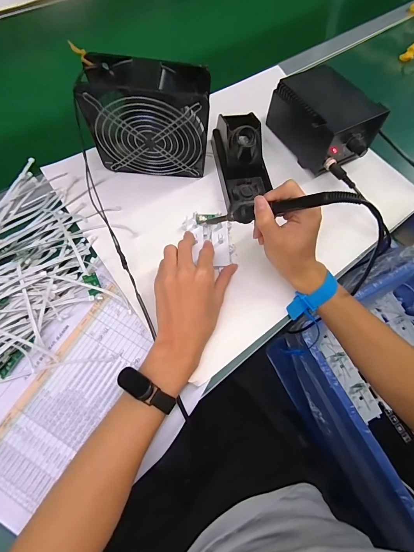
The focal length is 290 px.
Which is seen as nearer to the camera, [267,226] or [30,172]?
[267,226]

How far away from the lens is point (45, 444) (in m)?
0.323

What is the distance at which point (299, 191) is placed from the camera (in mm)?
300

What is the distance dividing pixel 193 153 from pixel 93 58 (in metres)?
0.154

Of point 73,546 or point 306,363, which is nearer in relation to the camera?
point 73,546

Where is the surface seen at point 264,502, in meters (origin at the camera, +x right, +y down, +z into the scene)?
(0.090, 0.346, 0.471)

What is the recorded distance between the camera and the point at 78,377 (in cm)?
34.7

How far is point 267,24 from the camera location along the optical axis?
1.247 m

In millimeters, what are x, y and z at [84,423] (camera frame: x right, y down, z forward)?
(-131, 157, 331)

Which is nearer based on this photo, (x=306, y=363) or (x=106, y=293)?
(x=106, y=293)

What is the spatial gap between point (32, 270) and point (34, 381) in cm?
12.9

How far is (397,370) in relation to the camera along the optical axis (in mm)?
343

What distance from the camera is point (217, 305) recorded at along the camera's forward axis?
1.178ft

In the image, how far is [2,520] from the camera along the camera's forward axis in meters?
0.300

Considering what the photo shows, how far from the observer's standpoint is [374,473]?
479 millimetres

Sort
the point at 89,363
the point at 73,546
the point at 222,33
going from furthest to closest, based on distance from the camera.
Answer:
1. the point at 222,33
2. the point at 89,363
3. the point at 73,546

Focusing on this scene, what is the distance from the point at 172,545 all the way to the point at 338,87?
77.7 centimetres

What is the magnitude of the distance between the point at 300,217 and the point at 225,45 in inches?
59.23

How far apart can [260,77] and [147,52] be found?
3.485 ft

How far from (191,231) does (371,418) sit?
0.608 metres

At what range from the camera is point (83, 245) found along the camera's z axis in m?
0.397

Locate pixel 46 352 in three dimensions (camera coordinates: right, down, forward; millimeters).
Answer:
(-182, 85, 347)

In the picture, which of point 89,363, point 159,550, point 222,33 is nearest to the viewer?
point 89,363
